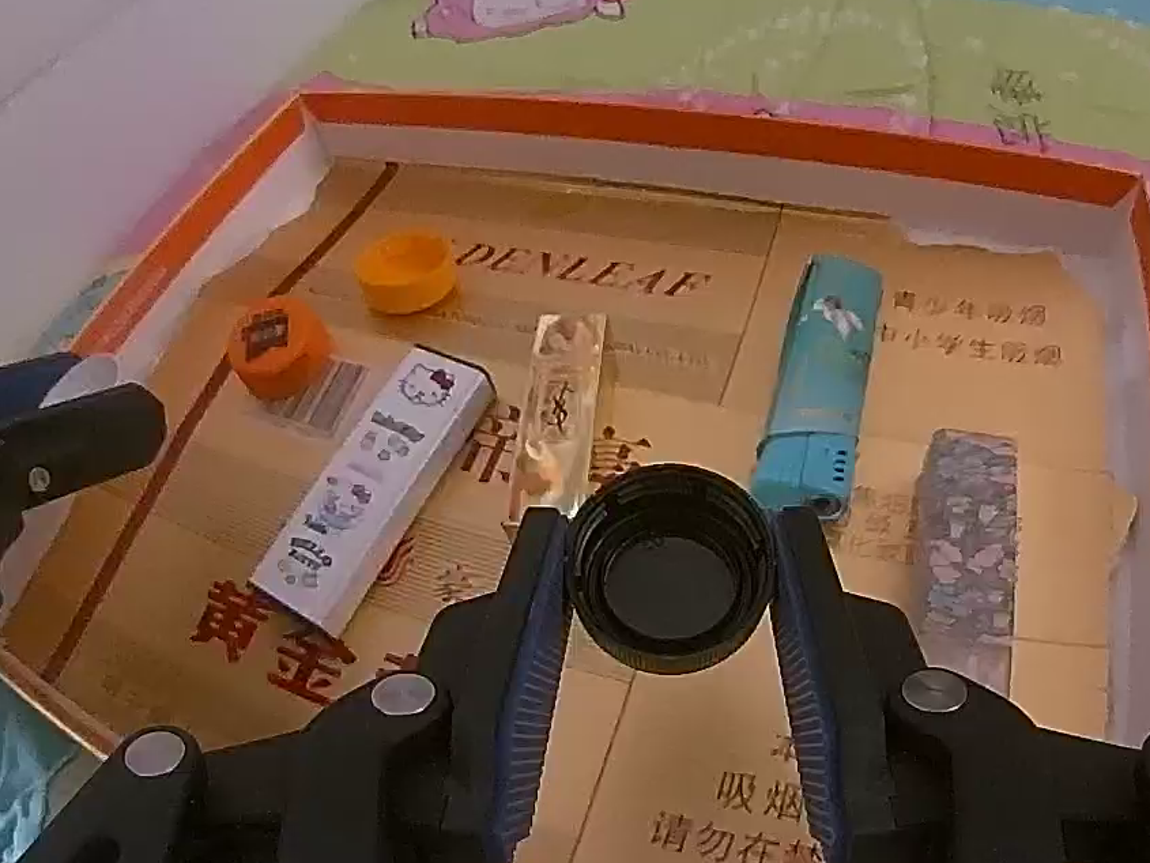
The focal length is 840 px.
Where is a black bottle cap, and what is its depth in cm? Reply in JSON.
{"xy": [672, 553], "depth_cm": 12.2}
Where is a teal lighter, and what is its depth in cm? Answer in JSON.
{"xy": [809, 449], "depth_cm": 18.6}
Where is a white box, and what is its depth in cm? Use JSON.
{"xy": [347, 523], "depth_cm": 18.2}
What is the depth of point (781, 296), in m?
0.240
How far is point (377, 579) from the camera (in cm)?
18.5
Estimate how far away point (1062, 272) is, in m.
0.237
